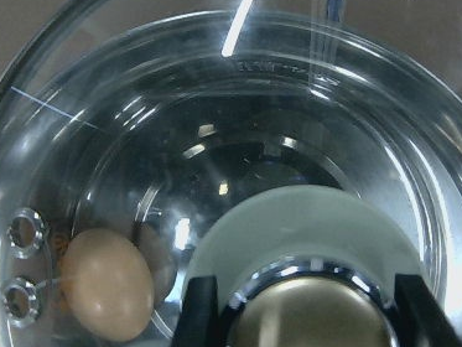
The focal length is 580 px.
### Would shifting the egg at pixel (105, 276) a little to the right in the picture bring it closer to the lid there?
yes

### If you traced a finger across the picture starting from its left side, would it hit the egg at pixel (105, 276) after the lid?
no

